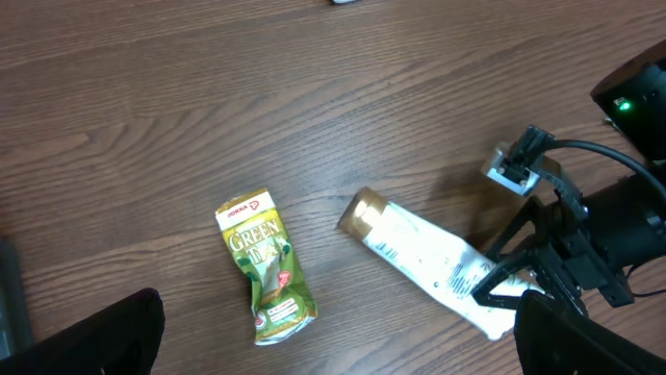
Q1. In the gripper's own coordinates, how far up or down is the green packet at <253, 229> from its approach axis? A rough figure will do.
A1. You'd move 9 cm down.

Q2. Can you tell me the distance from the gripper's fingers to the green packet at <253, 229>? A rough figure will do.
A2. Close to 22 cm.

